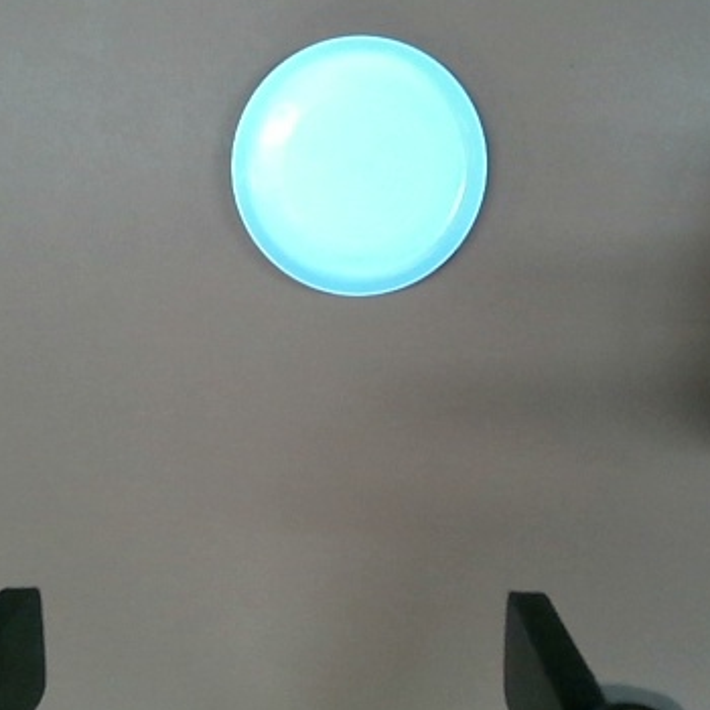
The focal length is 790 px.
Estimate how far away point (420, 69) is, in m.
0.56
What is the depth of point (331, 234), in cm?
59.6
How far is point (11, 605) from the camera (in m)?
0.14
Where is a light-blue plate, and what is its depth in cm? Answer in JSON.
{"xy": [360, 157], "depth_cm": 58.1}
